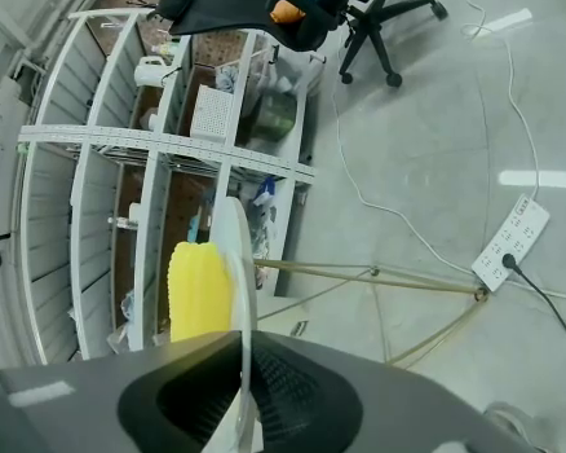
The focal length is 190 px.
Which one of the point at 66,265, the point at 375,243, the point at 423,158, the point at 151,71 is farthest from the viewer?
the point at 66,265

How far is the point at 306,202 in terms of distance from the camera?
1290mm

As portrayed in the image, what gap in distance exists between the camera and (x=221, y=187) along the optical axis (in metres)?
1.050

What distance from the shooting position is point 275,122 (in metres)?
1.178

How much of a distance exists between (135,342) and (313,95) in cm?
219.3

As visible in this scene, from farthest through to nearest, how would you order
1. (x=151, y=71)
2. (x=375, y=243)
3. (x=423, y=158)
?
(x=151, y=71) > (x=375, y=243) > (x=423, y=158)

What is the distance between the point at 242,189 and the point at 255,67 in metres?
0.992

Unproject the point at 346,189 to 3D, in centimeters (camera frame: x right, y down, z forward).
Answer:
(32.0, -18.2, 97.3)

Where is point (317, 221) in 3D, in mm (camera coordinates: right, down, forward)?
(200, -27, 1156)

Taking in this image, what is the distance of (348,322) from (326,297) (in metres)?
0.189

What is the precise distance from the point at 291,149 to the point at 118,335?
171.2 cm

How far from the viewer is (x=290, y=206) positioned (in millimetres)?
1243

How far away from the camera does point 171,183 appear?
143.8 centimetres

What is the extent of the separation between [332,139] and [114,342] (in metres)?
1.932

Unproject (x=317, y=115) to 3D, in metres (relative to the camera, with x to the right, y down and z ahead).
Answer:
(0.260, -0.778, 1.309)

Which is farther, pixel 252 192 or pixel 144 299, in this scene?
pixel 252 192

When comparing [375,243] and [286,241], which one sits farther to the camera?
[286,241]

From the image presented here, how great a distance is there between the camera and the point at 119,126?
3.462 ft

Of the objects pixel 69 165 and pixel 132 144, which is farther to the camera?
pixel 69 165

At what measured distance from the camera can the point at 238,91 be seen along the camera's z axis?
40.96 inches

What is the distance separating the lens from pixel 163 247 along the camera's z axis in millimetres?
1454

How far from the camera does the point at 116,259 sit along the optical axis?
1.290m

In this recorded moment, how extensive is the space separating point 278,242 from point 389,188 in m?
0.715
